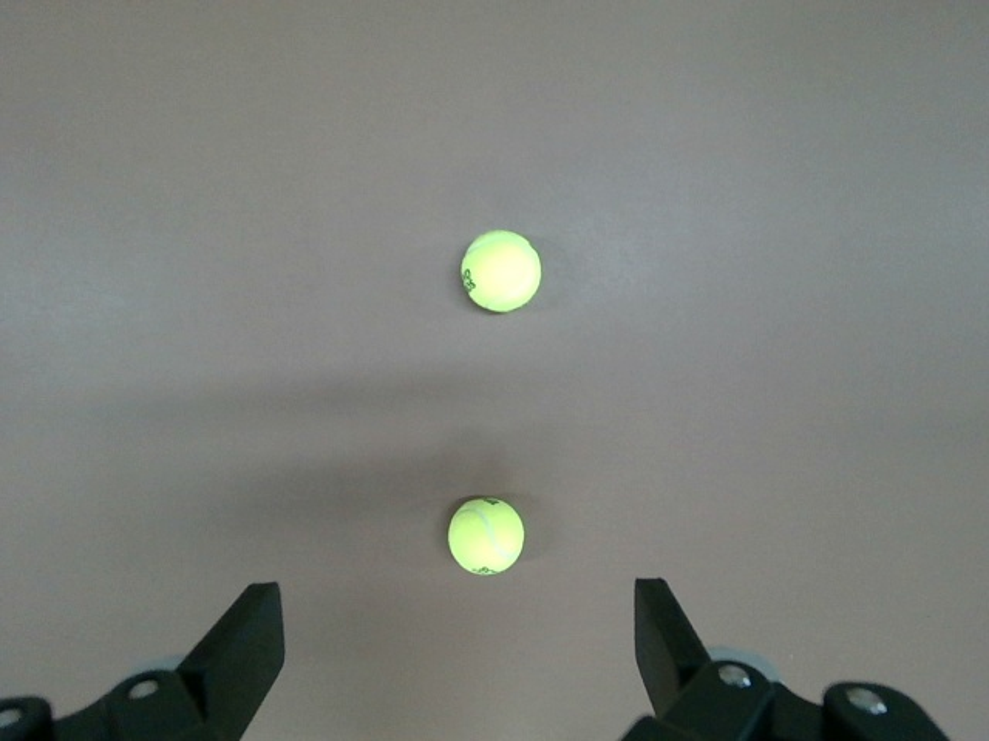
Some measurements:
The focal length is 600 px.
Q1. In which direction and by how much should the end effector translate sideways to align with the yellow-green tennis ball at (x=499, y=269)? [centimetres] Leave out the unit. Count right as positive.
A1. +1.5

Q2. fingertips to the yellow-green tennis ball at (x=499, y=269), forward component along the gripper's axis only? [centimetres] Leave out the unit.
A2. 33.5

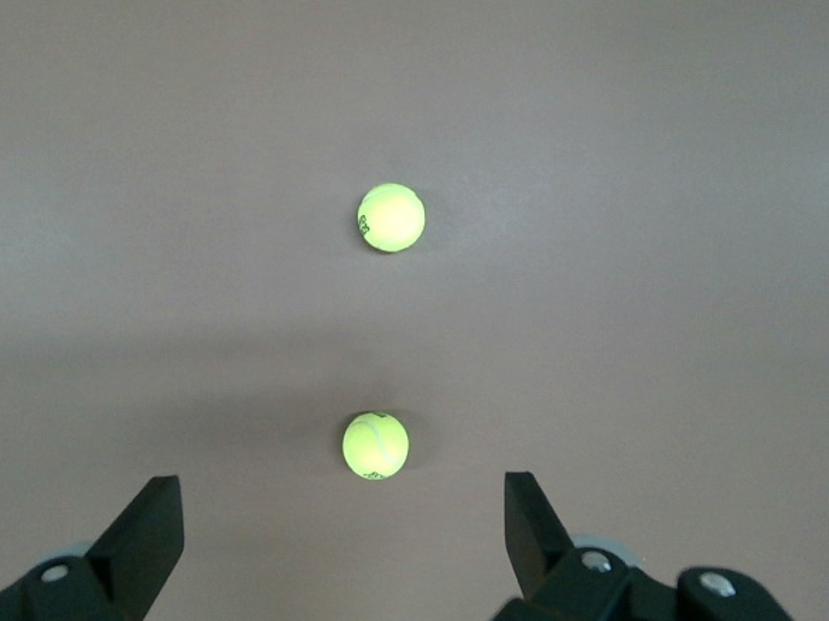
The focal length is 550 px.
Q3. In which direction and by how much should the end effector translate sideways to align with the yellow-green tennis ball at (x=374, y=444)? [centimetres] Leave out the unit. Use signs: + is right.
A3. +0.9

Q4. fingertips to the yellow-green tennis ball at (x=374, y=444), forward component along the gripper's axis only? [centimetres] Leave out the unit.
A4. 36.1

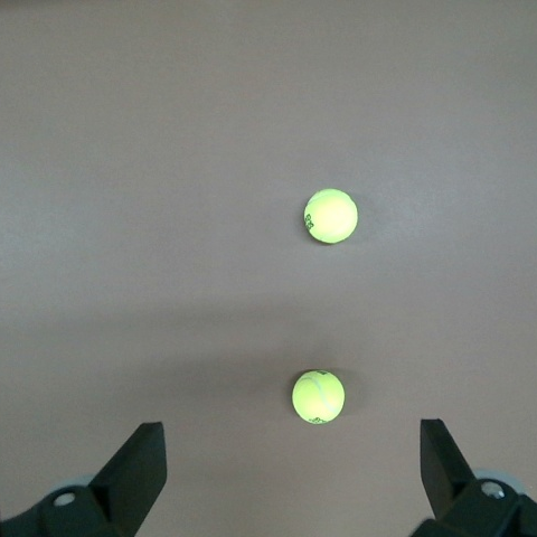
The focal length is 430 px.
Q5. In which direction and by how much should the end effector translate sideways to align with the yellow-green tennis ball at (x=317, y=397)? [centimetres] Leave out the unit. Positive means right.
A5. +0.9

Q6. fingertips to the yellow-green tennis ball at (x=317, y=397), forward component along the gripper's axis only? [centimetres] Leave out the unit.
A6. 35.9

